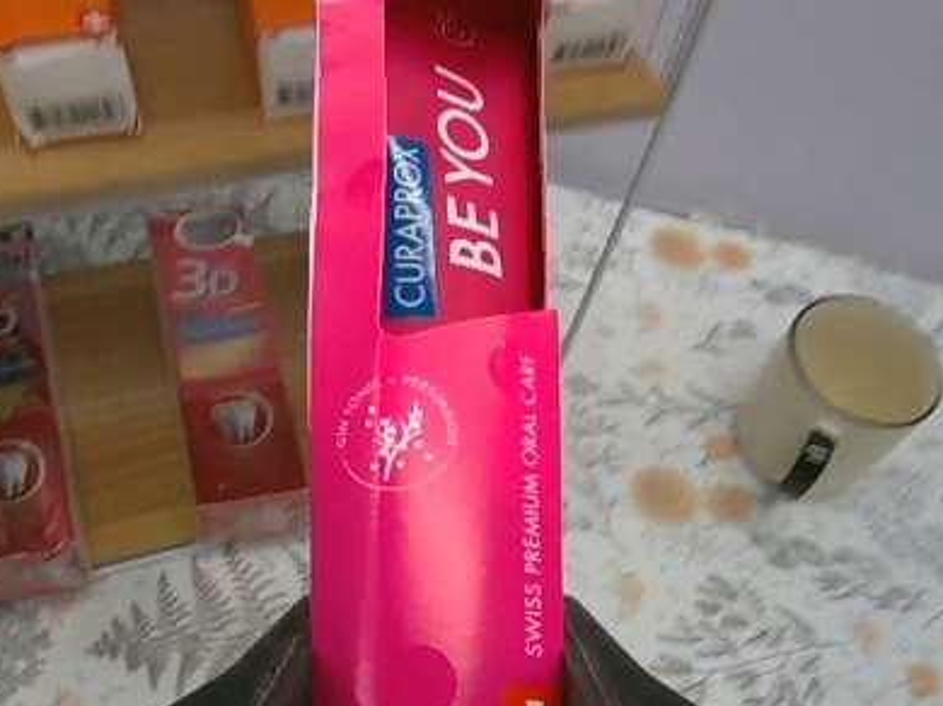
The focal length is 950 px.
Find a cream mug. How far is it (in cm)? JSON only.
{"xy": [852, 380], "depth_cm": 51.3}
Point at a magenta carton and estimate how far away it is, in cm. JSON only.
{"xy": [438, 627], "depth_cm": 12.3}
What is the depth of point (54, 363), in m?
0.484
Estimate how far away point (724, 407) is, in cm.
59.8
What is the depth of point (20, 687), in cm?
44.9
